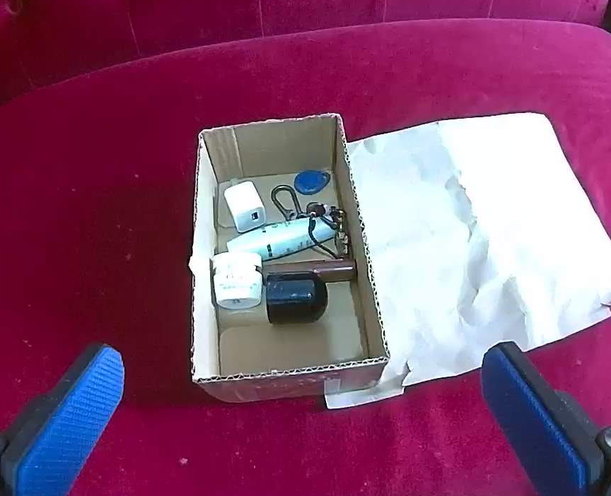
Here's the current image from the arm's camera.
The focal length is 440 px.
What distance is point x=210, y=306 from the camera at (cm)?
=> 30.6
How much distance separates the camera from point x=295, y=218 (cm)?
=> 34.8
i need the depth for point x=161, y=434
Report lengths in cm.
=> 28.4
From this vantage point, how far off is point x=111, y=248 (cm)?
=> 36.6
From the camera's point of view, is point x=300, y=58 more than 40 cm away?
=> yes
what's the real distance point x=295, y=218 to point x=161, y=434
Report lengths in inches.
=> 7.8
